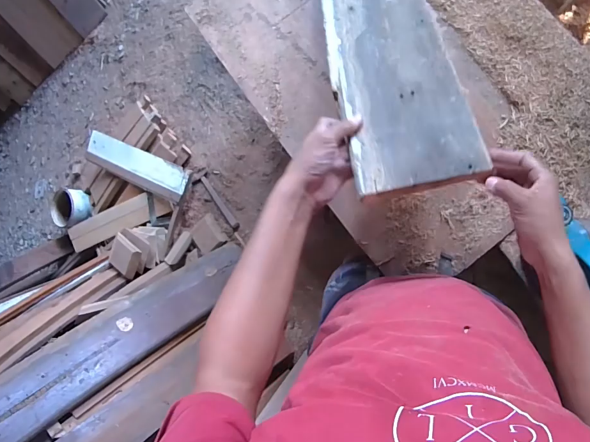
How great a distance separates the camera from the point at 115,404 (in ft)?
3.039

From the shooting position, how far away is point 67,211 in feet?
5.328

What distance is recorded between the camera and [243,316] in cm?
42.9

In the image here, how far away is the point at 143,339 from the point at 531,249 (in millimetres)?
1037

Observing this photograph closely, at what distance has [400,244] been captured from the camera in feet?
2.289

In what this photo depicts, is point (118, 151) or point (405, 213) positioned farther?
point (118, 151)

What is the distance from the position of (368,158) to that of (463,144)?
126 mm

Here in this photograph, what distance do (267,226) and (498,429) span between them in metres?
0.336

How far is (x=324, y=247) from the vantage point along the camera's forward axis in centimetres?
141.3

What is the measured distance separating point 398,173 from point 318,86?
356 millimetres

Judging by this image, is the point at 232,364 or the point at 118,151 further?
the point at 118,151

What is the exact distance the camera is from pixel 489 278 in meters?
1.218

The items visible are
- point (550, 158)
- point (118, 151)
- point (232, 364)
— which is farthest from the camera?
point (118, 151)

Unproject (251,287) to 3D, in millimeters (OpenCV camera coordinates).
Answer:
(-51, 74, 446)

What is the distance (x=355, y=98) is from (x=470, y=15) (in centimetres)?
38.5

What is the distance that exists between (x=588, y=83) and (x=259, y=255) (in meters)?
0.701

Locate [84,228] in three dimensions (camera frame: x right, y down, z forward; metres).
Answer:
(-0.957, 0.028, 1.589)

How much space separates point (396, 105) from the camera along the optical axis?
0.523 metres

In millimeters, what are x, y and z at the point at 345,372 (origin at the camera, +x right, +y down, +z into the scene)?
(39, 129, 318)

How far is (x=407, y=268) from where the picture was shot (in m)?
0.686

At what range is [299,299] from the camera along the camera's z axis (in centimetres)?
144.8

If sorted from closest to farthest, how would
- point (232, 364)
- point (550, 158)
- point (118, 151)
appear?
point (232, 364), point (550, 158), point (118, 151)

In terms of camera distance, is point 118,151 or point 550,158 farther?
point 118,151
